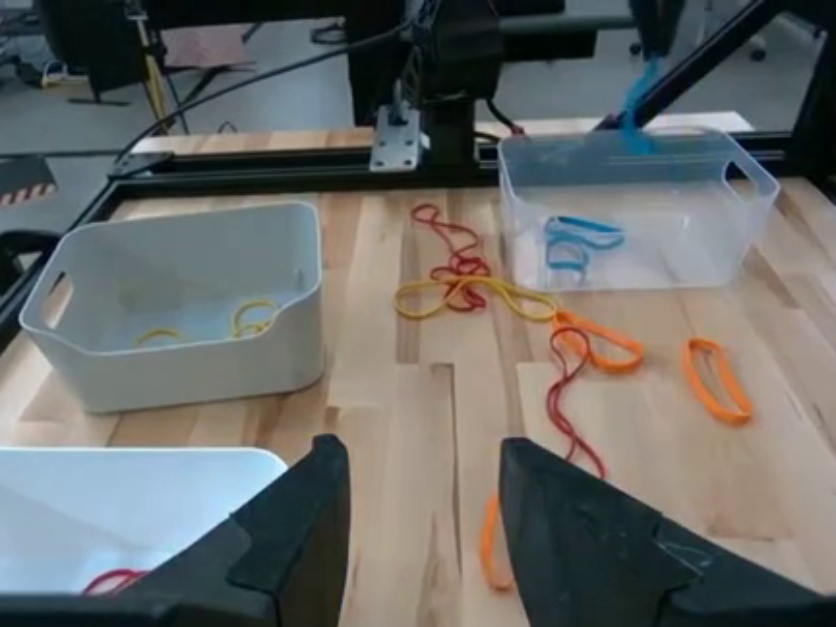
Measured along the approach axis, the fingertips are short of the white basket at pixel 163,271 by 16.1 inches.
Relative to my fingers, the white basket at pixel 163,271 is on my left.
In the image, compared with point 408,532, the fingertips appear higher.
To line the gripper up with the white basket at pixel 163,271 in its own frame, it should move 7.1 inches to the left and 2.2 inches down.
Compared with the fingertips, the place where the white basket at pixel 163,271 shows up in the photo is higher.
